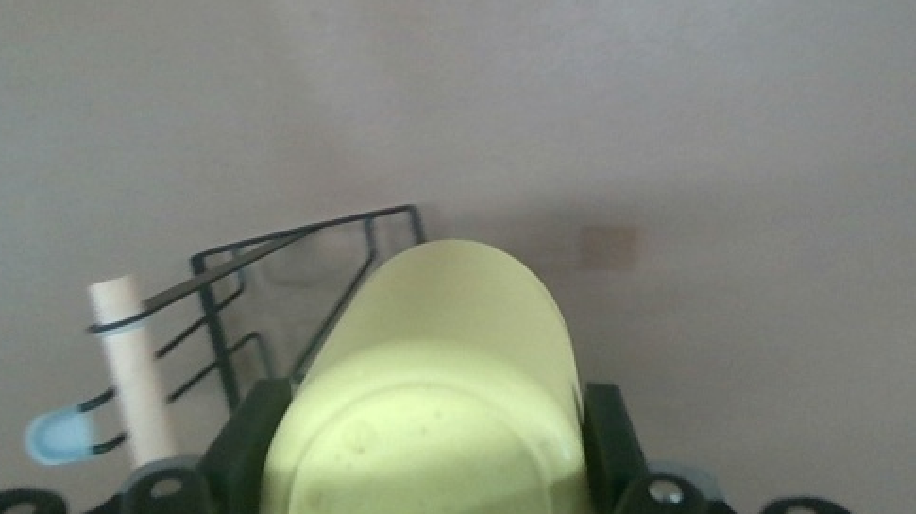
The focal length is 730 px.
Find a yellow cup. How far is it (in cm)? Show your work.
Pixel: (424, 473)
Edge pixels: (284, 420), (578, 420)
Size in pixels = 578 − 284 = 294 px
True size ≈ 5.2 cm
Depth = focal length × true size ÷ size in pixels = 730 × 5.2 ÷ 294 = 12.9 cm
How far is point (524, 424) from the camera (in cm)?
12.2
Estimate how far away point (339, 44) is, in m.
0.399
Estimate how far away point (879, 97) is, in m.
0.367
